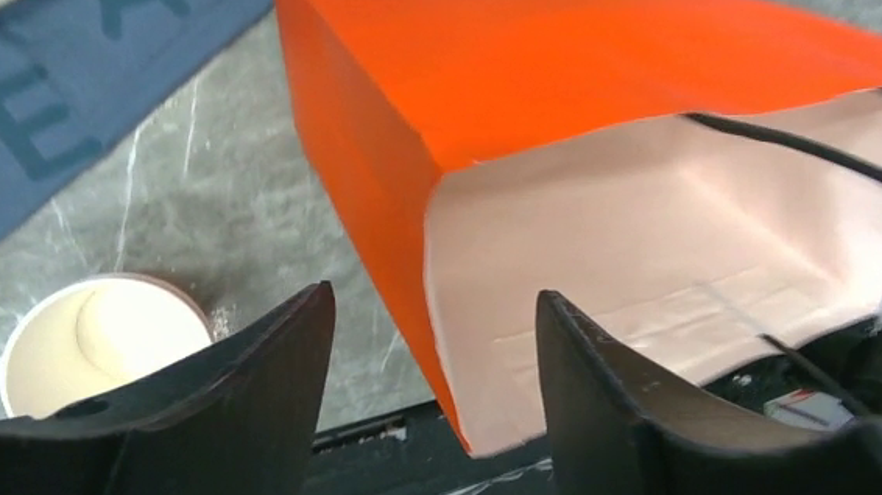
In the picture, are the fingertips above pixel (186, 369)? Yes.
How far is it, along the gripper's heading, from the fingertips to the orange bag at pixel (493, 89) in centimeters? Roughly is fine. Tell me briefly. That'd be 6 cm.
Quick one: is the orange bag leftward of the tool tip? no
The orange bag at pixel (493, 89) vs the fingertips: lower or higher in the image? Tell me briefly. The orange bag at pixel (493, 89) is higher in the image.
